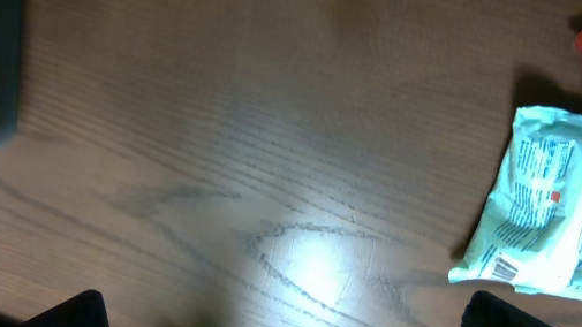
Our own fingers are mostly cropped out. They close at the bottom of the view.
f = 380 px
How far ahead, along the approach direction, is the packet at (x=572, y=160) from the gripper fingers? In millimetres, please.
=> 109
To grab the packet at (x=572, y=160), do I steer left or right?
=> right
